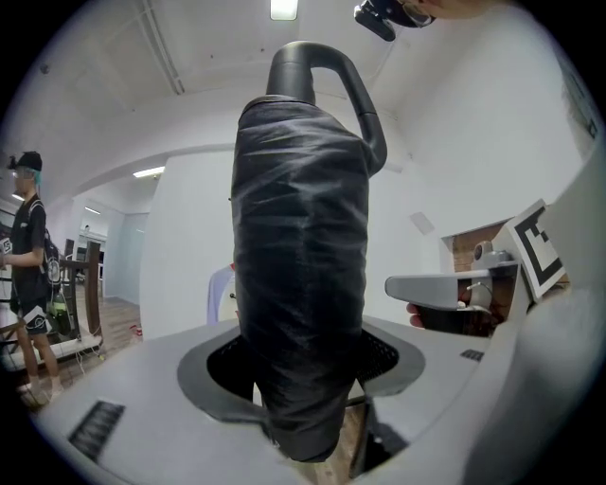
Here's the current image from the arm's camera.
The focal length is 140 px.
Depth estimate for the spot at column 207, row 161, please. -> 1063 mm.
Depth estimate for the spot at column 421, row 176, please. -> 1153 mm.
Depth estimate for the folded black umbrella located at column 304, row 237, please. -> 55 mm.
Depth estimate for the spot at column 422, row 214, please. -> 1069 mm.
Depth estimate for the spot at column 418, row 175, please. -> 1197 mm.
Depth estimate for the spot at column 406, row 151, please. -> 1303 mm.
